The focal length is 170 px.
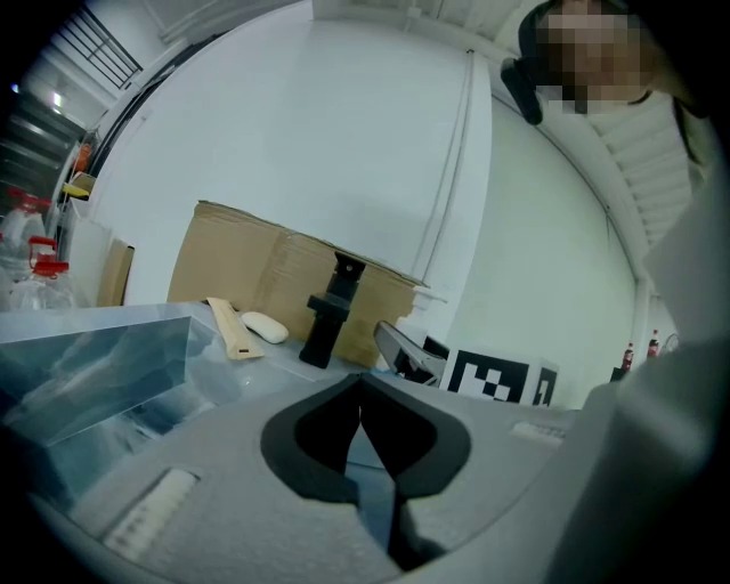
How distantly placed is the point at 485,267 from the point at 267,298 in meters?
0.75

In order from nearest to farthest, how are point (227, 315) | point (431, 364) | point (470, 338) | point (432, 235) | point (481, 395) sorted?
point (481, 395)
point (431, 364)
point (227, 315)
point (432, 235)
point (470, 338)

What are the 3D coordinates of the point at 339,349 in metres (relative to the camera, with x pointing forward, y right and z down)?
(0.330, -0.047, 0.117)

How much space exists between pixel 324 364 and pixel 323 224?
289 millimetres

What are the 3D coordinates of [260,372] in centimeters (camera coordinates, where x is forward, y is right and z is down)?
(20.6, -14.3, 11.4)

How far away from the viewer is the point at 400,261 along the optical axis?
0.37 meters

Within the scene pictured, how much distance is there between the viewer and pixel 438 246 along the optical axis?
363 mm

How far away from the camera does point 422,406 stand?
0.213 ft

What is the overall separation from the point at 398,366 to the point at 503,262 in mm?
736

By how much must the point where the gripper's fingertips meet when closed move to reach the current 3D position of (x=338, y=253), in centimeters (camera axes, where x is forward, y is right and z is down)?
(9.7, -3.9, -9.9)

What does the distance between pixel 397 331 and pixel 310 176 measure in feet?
1.32

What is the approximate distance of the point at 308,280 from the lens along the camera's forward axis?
331mm

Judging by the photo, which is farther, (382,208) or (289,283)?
(382,208)

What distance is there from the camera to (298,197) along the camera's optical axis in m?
0.36

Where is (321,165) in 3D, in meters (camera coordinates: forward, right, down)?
(0.368, -0.105, -0.311)

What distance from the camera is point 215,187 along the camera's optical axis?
13.74 inches

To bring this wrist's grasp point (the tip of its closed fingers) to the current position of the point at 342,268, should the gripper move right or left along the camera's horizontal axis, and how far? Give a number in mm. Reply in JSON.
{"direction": "left", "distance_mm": 38}

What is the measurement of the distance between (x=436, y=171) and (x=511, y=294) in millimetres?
600

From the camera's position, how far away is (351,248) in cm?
36.9

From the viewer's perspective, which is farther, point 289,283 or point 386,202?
point 386,202

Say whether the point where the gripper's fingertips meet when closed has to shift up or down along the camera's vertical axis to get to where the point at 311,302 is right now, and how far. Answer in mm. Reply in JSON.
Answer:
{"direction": "up", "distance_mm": 43}

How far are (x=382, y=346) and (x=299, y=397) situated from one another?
14.3 cm

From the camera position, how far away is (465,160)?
0.37 meters

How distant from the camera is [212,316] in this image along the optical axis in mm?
235

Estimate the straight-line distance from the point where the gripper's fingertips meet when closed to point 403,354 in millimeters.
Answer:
69

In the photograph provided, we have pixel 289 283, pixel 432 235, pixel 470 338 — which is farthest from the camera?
pixel 470 338

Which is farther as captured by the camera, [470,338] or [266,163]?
[470,338]
